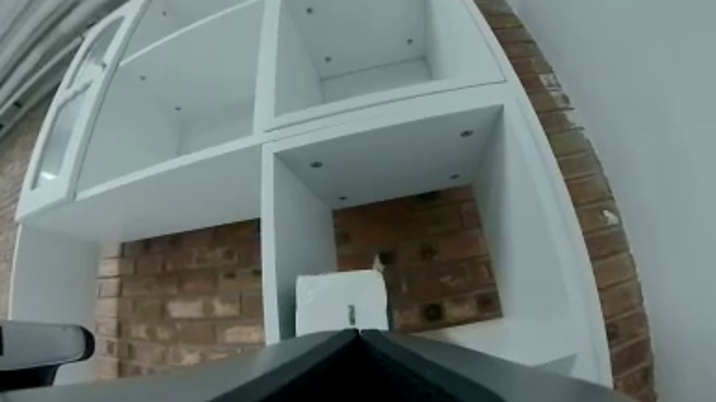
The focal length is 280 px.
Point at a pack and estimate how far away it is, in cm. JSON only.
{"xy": [339, 304], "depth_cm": 21.6}
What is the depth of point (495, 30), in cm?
68.7
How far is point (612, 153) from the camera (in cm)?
46.3
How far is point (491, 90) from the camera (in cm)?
27.5
